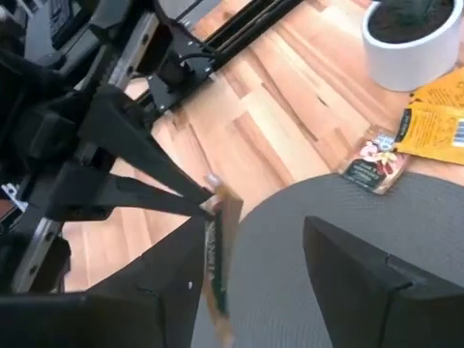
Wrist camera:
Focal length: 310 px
On which side of the pot located at (407,64) do the gripper's jaws appear in the photo, left or right? -> Left
To head to the tea packet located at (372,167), should the pot located at (407,64) move down or up in the image? -> Down
To avoid the tea packet, does the gripper go right or left? -> Left
